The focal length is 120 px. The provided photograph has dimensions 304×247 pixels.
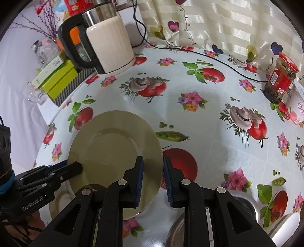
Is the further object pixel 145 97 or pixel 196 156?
pixel 145 97

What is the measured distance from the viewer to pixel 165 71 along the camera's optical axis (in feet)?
0.926

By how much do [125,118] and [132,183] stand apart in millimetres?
91

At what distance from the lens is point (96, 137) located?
0.152m

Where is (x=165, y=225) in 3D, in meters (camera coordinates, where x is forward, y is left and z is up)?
(0.125, -0.020, -0.138)

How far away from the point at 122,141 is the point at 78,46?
50.7 centimetres

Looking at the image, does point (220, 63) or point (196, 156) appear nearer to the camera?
point (196, 156)

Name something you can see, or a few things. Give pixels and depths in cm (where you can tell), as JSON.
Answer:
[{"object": "cloth", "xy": [199, 121], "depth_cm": 19.4}, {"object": "black cable", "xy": [222, 61]}, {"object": "steel bowl", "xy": [180, 228], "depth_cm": 11.9}, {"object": "kettle", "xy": [106, 45], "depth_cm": 23.7}]

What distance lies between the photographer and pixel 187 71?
26.7 cm

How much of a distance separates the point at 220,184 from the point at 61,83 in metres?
0.542

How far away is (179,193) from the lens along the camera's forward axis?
0.222 ft

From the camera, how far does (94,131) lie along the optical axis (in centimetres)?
15.4

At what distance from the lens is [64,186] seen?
0.171 metres

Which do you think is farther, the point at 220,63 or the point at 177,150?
the point at 220,63

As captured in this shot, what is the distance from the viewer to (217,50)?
28.3cm

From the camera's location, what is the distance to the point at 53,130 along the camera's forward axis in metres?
0.272

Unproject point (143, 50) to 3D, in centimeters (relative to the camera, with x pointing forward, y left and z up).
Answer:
(38.3, 3.3, 31.0)

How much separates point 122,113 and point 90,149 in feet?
0.231
